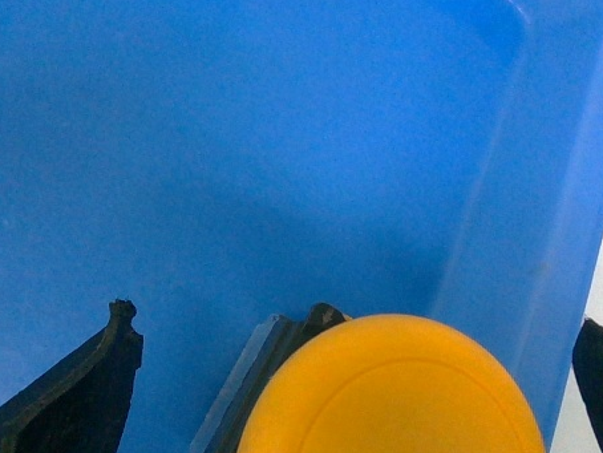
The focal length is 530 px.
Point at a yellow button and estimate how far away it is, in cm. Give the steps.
Pixel: (393, 420)
Opposite edges: (250, 419), (533, 419)
Size in pixels = 533 - 250 = 283 px
Physical size ≈ 3.5 cm
Distance = focal length · physical size / size in pixels = 530 · 3.5 / 283 = 6.6 cm
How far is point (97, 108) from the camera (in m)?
0.14
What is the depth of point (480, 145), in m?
0.16
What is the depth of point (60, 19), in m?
0.14
